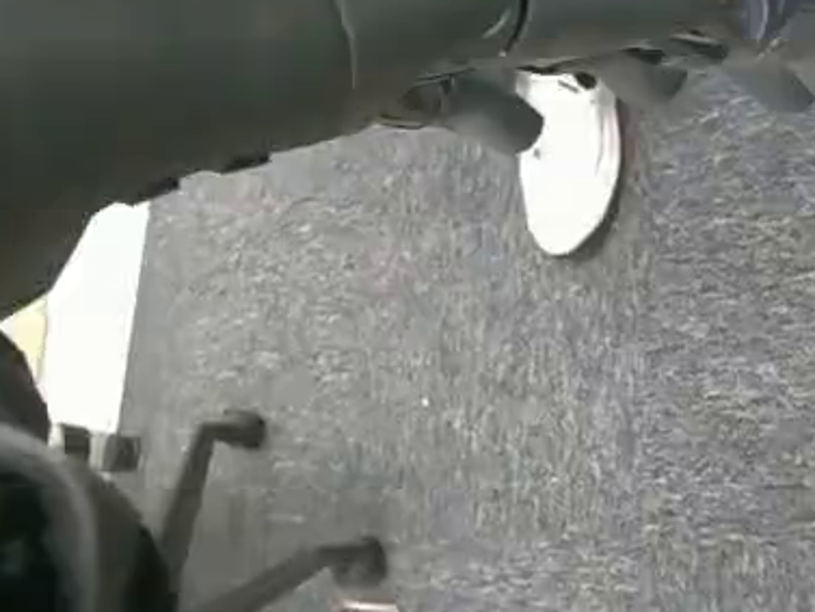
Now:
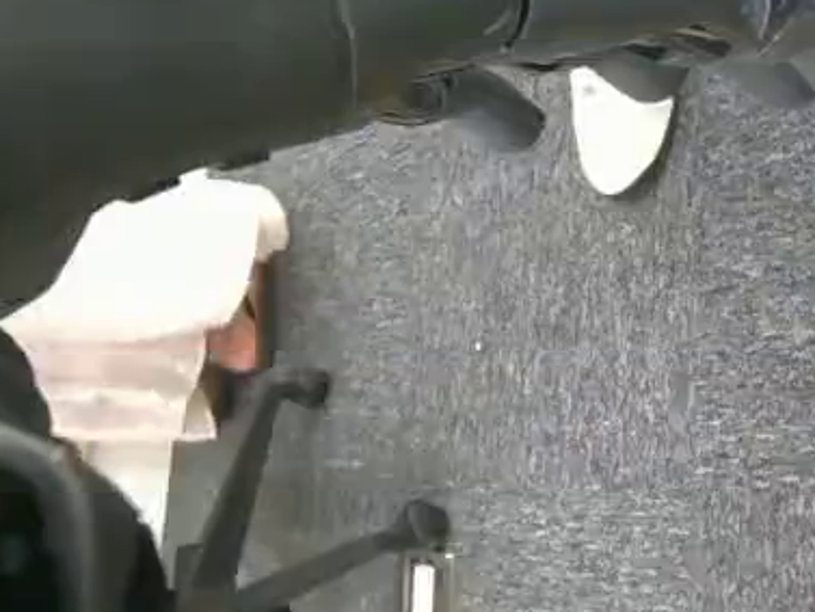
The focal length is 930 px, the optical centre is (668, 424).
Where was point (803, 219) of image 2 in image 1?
[746, 282]
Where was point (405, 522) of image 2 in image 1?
[348, 577]
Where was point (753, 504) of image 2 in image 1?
[699, 562]
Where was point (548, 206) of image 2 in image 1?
[495, 264]
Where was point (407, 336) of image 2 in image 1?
[353, 390]
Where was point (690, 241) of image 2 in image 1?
[636, 301]
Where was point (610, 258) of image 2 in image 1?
[557, 316]
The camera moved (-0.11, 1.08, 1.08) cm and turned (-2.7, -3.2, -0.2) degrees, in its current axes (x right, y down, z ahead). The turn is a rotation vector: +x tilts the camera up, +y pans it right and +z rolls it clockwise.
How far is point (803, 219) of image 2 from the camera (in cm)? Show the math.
Match in image 1: (746, 282)
Lens distortion: small
With the camera's turn undone = (746, 282) rotated by (2.7, 3.2, 0.2) degrees = (800, 236)
Shift in y = 236 - 219 = 17 px
Pixels from centre = 236 - 424 = -188 px
Depth = (focal length × move down - pixels from centre × move ahead) / shift = (930 × 1.08 - (-188) × 1.08) / 17 = (1004.4 - (-203.04)) / 17 = 1207.44 / 17 = 71.0 cm
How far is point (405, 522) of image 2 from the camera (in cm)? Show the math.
Match in image 1: (348, 577)
Lens distortion: small
With the camera's turn undone = (348, 577) rotated by (2.7, 3.2, 0.2) degrees = (406, 529)
Shift in y = 529 - 522 = 7 px, too small to triangulate
Depth by eye ≈ 99.5 cm
